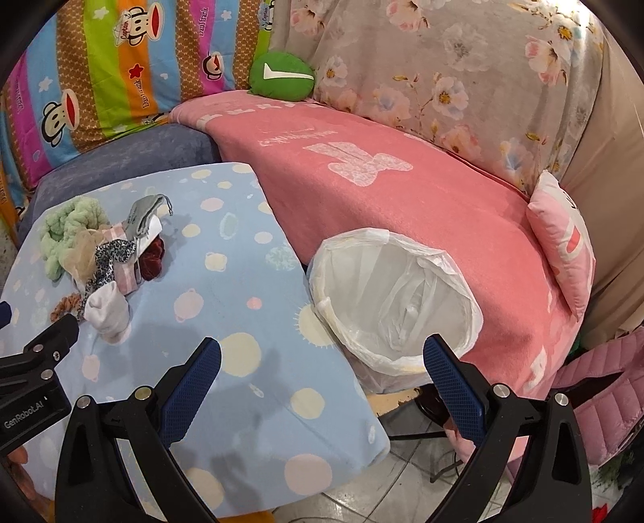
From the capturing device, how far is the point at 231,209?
431 mm

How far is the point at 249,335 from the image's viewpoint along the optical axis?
0.28 metres

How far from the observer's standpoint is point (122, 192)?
418mm

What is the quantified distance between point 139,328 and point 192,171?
16.57 inches

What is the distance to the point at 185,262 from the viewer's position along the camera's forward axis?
328 millimetres

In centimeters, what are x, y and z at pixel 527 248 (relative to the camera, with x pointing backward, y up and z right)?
(-47.3, 5.7, 51.4)

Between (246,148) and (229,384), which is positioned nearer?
(229,384)

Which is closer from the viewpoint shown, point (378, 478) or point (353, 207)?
point (353, 207)

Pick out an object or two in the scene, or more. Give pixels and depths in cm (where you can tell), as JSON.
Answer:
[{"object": "white bag", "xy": [397, 298], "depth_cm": 47.9}, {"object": "pink padded jacket", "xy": [618, 410]}, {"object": "pink blanket", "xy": [403, 193], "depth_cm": 50.8}, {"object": "pink pillow", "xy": [564, 246]}]

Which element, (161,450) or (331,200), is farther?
(331,200)

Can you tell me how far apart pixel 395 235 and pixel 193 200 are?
387mm

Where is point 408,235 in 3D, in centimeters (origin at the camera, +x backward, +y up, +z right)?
(-42.5, 6.2, 15.1)

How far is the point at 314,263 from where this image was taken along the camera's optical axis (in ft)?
1.15

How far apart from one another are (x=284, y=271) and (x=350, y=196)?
8.58 inches

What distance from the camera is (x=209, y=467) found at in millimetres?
164

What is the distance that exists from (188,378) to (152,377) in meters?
0.21

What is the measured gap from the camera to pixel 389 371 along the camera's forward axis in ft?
0.85

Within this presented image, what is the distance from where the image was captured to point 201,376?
87mm
